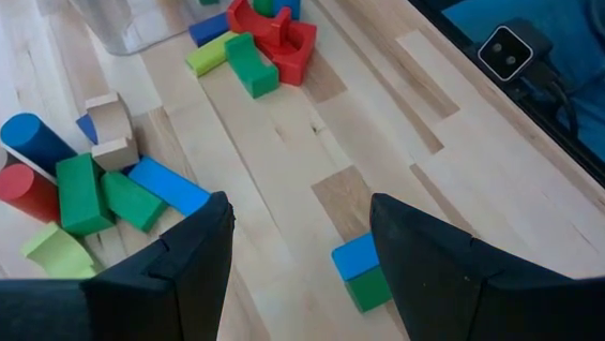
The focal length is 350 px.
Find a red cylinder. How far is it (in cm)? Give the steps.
Location: (20, 186)
Edges: (21, 209), (39, 174)
Span in the image = √((39 − 21)² + (209 − 174)²) = 39 px
Physical span ≈ 2.9 cm
Depth = focal length × physical span ÷ span in the image = 350 × 2.9 ÷ 39 = 26.0 cm
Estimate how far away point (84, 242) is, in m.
0.29
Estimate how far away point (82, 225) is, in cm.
27.4
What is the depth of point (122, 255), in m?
0.29
